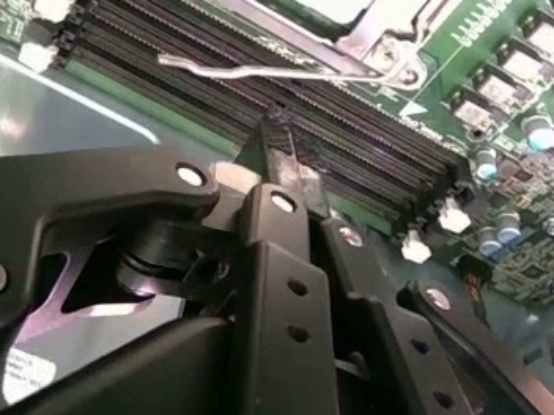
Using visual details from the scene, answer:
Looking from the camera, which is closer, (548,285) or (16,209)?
(16,209)

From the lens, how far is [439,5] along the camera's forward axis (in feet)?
0.582

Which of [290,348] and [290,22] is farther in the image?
[290,22]

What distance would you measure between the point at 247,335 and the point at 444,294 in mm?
59

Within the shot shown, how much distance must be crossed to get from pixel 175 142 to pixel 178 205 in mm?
122

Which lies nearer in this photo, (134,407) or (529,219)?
(134,407)

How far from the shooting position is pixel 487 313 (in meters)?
0.254

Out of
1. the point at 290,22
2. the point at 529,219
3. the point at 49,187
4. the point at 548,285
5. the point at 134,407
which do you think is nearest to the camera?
the point at 134,407

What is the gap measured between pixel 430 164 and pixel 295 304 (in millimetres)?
144

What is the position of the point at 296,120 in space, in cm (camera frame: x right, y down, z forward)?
(0.6, -2.9, 21.2)

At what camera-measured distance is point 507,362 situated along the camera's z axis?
0.364ft

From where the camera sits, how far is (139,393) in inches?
2.75

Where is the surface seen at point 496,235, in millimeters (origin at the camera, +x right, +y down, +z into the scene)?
(80, 10, 236)

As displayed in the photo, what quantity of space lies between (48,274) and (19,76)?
0.134 metres

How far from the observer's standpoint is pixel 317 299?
0.093 meters

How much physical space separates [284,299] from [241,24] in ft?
0.417

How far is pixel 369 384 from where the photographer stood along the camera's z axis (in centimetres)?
9.1

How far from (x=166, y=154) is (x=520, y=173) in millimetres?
149

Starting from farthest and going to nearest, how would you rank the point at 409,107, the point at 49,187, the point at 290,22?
the point at 409,107 → the point at 290,22 → the point at 49,187

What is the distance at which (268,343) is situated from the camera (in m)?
0.077

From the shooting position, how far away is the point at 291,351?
7.8cm

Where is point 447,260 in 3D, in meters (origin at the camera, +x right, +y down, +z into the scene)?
(0.068, 0.021, 0.256)

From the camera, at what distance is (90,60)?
0.205 metres
